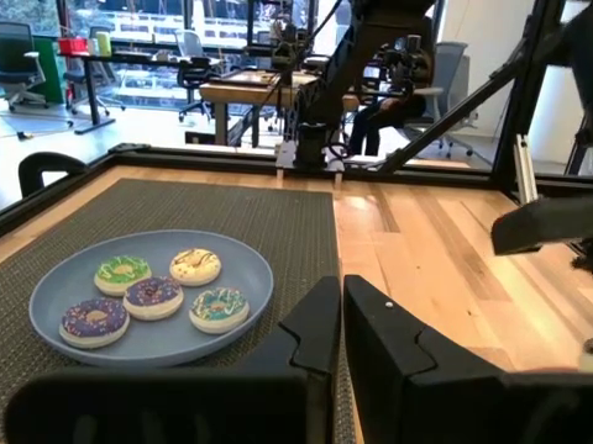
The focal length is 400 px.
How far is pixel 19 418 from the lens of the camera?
0.036 metres

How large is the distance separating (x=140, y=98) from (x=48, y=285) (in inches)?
164.15

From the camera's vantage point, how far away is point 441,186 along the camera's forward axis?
32.46 inches

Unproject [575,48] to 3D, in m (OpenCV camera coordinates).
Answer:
(0.161, -0.101, 0.226)

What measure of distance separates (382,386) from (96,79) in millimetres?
4680

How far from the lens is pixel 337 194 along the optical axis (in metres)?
0.737

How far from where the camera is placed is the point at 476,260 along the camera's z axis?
1.699 ft

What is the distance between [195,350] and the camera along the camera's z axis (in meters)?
0.293

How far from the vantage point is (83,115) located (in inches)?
174.48

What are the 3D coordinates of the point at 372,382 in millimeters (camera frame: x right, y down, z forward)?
(15, 31, 75)

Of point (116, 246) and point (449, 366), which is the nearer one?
point (449, 366)

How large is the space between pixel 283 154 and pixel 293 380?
82.0cm

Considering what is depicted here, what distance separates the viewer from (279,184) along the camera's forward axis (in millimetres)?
763

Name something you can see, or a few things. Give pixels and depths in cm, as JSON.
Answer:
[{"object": "blue plate", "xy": [158, 359], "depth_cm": 28.4}]

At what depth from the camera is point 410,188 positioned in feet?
2.625

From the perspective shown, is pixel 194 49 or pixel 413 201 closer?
pixel 413 201

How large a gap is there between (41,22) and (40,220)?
4653 millimetres

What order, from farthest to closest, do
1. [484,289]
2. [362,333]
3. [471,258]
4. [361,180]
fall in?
[361,180], [471,258], [484,289], [362,333]
